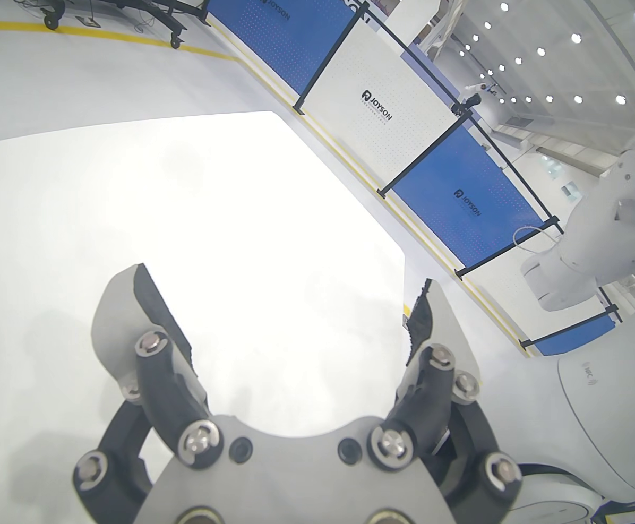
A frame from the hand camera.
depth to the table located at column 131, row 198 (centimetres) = 27.6
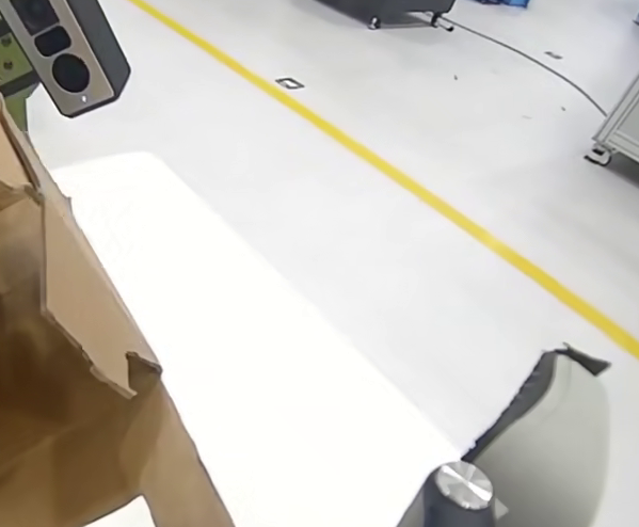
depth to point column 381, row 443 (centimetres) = 48.9
